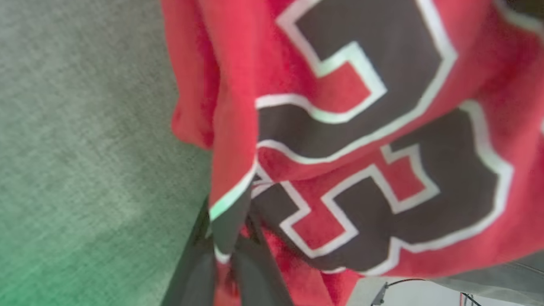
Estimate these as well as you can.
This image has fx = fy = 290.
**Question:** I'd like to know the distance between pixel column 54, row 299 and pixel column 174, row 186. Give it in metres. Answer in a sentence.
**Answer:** The vector from pixel column 54, row 299 to pixel column 174, row 186 has a length of 0.042 metres.

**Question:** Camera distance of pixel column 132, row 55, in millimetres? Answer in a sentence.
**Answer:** The distance between the lens and pixel column 132, row 55 is 72 millimetres.

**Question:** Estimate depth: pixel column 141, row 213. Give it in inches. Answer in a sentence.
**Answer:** The camera sees pixel column 141, row 213 at a depth of 3.1 inches.

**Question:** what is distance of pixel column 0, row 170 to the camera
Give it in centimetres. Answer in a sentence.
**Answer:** Measured from the camera, pixel column 0, row 170 is 5.7 centimetres away.

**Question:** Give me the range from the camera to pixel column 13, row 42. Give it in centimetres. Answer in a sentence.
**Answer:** The distance between the lens and pixel column 13, row 42 is 5.6 centimetres.

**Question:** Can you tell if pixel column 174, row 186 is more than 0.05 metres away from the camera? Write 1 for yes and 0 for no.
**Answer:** 1

